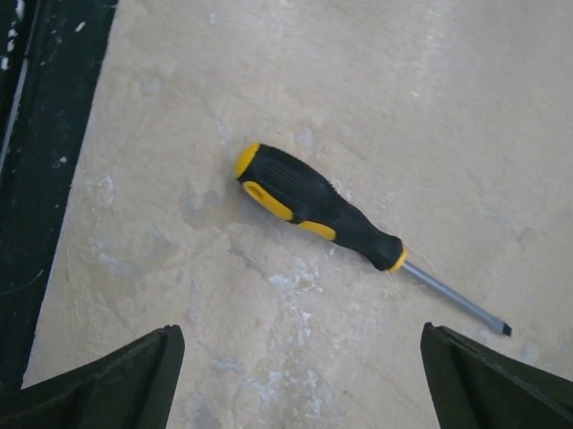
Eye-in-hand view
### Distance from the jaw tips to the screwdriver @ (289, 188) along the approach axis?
83 mm

